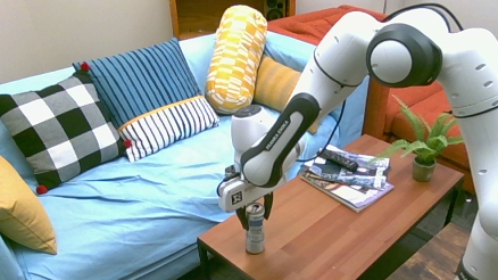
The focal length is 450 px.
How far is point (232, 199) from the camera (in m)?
1.136
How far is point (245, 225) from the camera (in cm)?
122.1
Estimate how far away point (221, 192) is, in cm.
112.0
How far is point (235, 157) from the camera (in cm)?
110.7
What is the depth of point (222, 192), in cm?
112.2
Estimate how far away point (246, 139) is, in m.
1.054
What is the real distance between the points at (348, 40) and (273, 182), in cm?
33.9
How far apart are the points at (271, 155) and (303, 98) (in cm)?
14.4
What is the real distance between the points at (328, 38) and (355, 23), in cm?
6.5
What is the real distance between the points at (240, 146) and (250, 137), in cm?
3.6
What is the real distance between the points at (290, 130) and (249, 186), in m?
0.289
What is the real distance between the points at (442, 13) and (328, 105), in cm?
25.9
